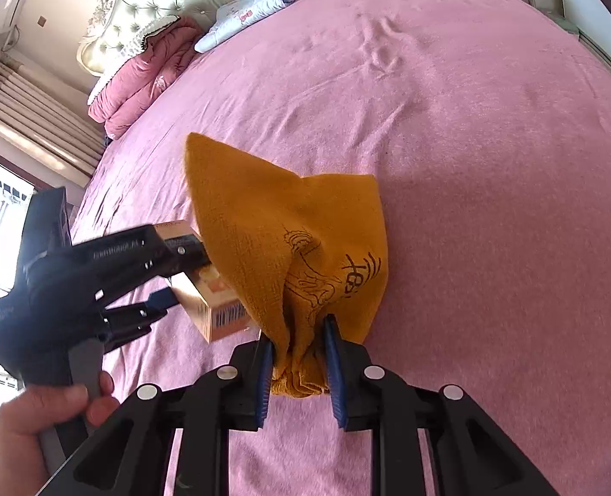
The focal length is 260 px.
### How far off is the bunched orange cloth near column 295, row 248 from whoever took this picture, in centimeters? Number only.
11

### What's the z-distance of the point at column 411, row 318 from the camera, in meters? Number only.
0.14

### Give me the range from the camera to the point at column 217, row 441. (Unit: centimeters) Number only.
5

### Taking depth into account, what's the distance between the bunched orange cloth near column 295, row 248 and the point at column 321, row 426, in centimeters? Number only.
12

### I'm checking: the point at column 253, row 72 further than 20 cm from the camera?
Yes.

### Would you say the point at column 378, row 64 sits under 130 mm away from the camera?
No.

